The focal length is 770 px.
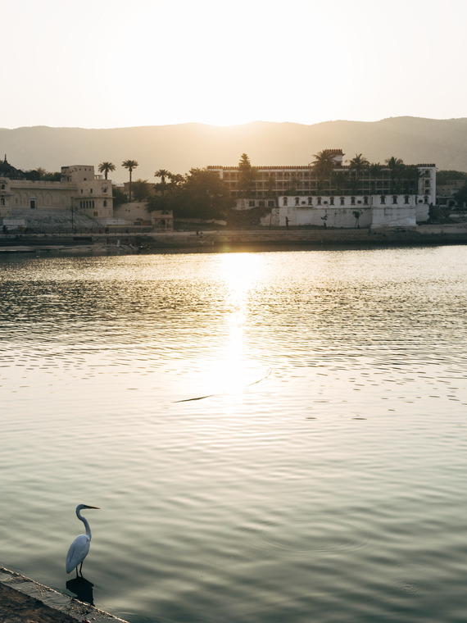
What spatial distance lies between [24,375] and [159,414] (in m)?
7.62

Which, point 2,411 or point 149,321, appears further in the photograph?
point 149,321

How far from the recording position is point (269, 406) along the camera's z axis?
67.5 ft

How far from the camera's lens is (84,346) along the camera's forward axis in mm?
31970

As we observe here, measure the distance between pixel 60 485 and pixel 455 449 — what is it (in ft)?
26.4

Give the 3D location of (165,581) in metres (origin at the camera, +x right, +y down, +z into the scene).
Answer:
(-0.87, 3.47, 9.87)

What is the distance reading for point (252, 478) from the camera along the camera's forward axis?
14.2m

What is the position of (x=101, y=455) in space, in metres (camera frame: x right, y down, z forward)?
(-2.78, 3.03, 16.15)

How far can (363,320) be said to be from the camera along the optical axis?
4057cm

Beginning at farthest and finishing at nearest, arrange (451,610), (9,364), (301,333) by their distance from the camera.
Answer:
1. (301,333)
2. (9,364)
3. (451,610)

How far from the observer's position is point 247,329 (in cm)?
3813

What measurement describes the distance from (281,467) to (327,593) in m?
5.41

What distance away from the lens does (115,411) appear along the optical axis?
20222 millimetres

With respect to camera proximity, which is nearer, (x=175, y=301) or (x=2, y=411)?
(x=2, y=411)

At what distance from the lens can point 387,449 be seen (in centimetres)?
1615

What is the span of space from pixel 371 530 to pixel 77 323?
3065 centimetres

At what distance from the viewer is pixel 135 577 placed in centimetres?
1002

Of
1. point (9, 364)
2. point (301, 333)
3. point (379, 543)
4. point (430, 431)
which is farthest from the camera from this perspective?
point (301, 333)

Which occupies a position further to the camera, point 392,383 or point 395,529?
point 392,383

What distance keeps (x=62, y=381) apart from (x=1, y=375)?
2.69 metres

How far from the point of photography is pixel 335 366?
2621 cm

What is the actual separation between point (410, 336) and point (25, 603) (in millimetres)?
27238

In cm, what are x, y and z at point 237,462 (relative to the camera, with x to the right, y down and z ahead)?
(7, 301, 1530)
